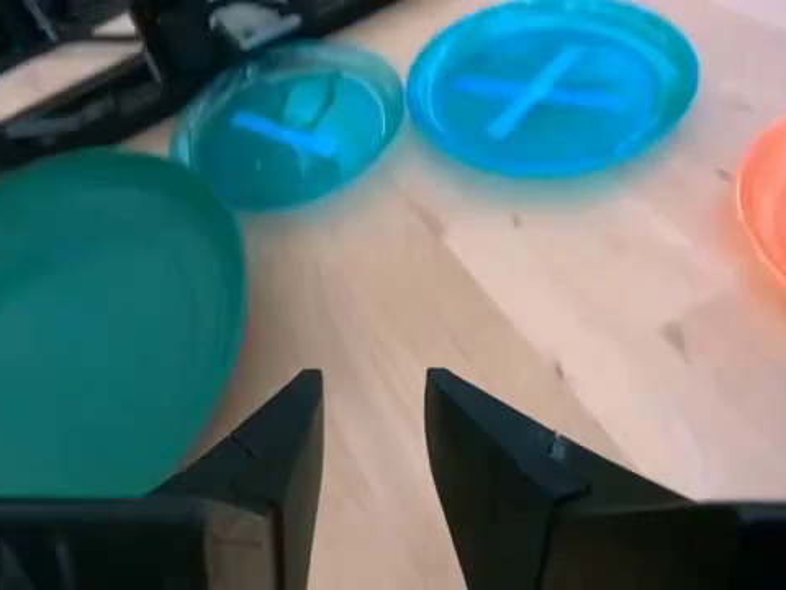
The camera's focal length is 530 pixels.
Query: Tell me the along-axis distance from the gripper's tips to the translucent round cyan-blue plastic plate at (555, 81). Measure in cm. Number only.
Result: 24.0
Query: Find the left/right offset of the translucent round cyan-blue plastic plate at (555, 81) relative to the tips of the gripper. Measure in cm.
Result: right 12.7
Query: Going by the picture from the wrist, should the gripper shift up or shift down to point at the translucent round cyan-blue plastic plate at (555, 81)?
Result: up
